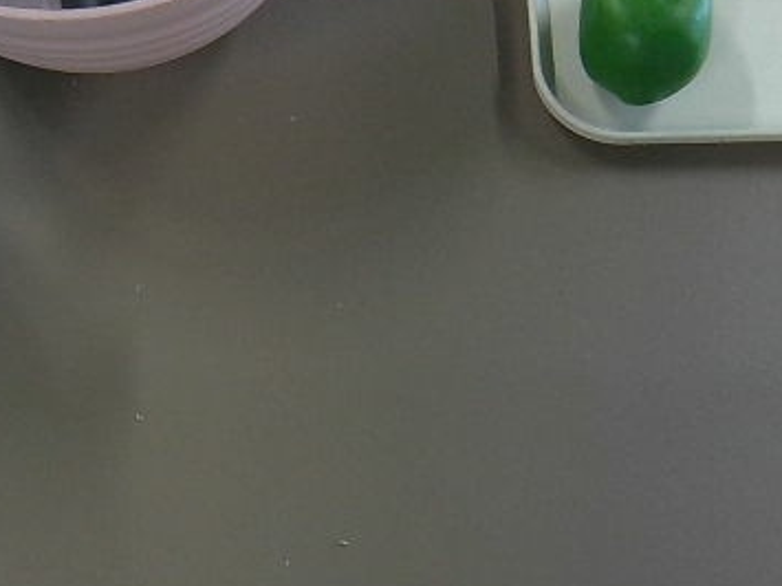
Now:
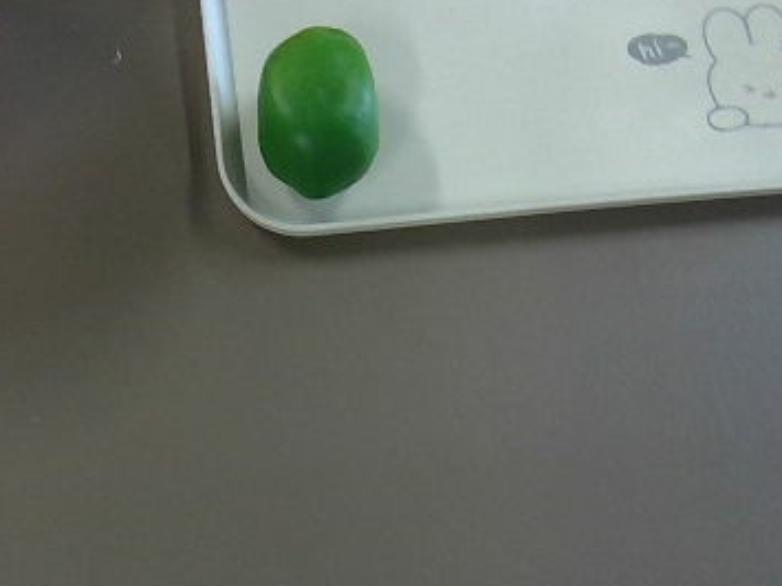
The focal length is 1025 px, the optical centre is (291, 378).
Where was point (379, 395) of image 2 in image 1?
[683, 309]
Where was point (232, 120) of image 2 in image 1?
[544, 20]
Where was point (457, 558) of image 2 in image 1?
[755, 479]
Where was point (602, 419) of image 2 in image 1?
out of view
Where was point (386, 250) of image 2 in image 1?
[696, 163]
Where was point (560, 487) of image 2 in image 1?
out of view
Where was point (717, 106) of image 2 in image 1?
out of view
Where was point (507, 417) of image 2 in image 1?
out of view
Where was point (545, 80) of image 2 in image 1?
out of view
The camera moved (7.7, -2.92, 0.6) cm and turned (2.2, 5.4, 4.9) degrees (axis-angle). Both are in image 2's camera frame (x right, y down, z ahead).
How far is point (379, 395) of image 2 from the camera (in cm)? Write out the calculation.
Same point in image 1: (683, 309)
Lens distortion: small
Without the rotation = (683, 309) rotated by (-2.2, -5.4, -4.9) degrees = (570, 322)
Shift in x = 570 - 379 = 191 px
Pixels from centre = 570 - 291 = 279 px
Depth = (focal length * move right - pixels from centre * move ahead) / shift = (1025 * 7.7 - 279 * 0.6) / 191 = (7892.5 - 167.4) / 191 = 7725.1 / 191 = 40.4 cm
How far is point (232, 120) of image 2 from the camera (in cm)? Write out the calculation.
Same point in image 1: (544, 20)
Lens distortion: small
Without the rotation = (544, 20) rotated by (-2.2, -5.4, -4.9) degrees = (412, 54)
Shift in x = 412 - 232 = 180 px
Pixels from centre = 412 - 291 = 121 px
Depth = (focal length * move right - pixels from centre * move ahead) / shift = (1025 * 7.7 - 121 * 0.6) / 180 = (7892.5 - 72.6) / 180 = 7819.9 / 180 = 43.4 cm
